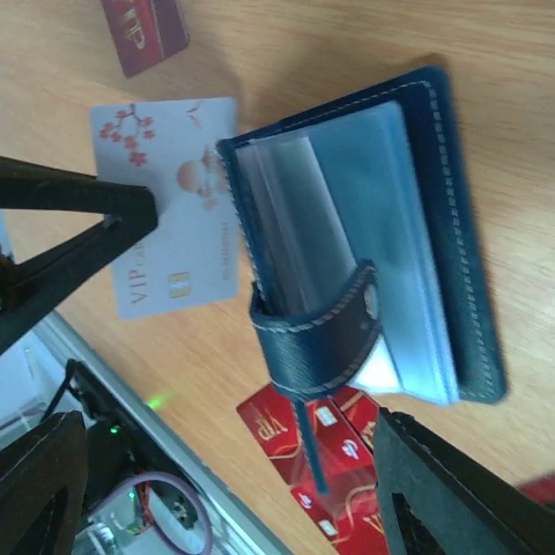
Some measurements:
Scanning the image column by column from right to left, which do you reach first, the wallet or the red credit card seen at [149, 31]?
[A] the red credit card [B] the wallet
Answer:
[B]
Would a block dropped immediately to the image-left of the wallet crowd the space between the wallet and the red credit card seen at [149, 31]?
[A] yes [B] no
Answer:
[A]
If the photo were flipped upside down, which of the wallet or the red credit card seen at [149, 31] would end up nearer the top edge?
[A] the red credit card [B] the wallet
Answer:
[B]
